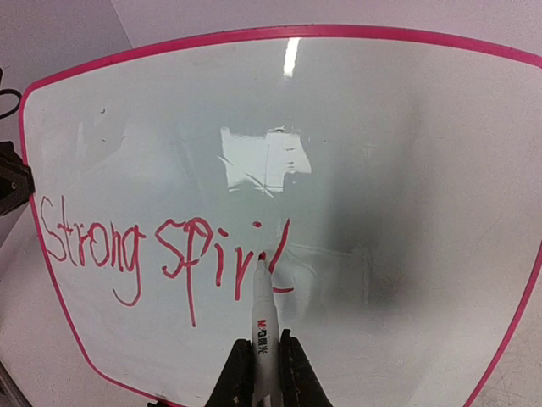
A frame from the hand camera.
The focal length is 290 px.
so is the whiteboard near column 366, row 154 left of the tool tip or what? No
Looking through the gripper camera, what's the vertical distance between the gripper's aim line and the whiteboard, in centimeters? Up: 5.1 cm
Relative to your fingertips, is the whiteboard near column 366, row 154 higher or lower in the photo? Higher
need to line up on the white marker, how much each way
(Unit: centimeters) Left: 0.2 cm, up: 1.0 cm
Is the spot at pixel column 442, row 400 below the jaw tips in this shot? Yes
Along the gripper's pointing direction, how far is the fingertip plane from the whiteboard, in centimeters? About 6.2 cm
